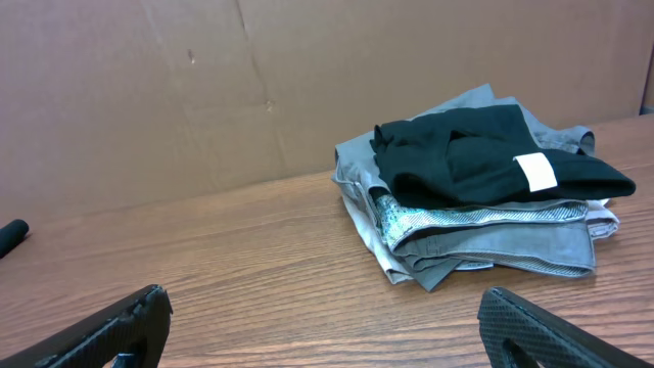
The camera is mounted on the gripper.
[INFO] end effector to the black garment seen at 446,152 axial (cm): 25.5
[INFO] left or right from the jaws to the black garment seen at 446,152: right
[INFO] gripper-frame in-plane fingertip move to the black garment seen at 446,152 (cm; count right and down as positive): [12.5, 4.3]
